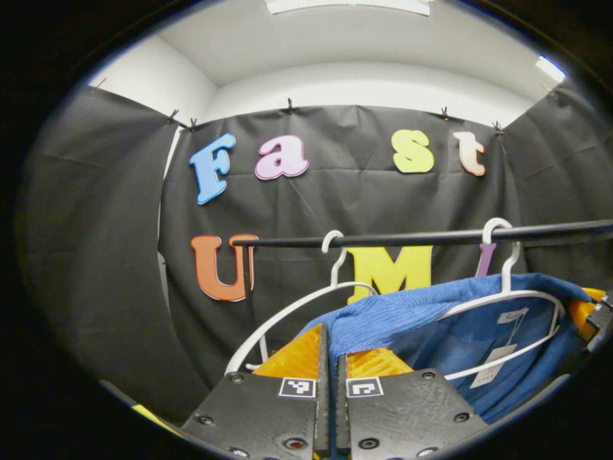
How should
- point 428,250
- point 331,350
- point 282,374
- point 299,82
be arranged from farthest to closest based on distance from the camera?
point 299,82 > point 428,250 > point 331,350 > point 282,374

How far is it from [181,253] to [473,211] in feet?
3.928

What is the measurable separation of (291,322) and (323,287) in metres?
0.199

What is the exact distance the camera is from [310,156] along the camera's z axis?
0.711m

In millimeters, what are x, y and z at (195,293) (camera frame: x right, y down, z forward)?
(-444, 276, 685)

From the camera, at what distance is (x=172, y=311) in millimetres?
679

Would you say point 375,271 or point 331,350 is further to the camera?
point 375,271

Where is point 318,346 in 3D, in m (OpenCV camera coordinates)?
(0.005, 0.077, 0.101)

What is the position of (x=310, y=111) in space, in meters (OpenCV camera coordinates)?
(-0.002, -0.572, 0.735)

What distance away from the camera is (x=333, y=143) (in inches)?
28.00

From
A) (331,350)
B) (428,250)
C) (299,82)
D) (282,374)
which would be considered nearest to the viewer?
(282,374)

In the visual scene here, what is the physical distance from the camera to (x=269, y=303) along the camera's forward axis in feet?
2.257

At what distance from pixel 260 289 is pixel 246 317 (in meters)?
0.148

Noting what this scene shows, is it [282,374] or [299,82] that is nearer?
[282,374]

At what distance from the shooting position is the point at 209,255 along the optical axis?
69.2cm

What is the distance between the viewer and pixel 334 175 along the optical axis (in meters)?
0.703

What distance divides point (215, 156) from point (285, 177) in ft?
1.093

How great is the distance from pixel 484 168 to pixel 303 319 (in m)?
1.064

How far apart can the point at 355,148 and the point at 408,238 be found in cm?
61.3

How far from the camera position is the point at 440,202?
2.140ft

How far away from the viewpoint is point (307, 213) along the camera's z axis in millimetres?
706

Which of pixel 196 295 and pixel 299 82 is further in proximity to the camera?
pixel 299 82

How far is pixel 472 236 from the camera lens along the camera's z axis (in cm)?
16.0
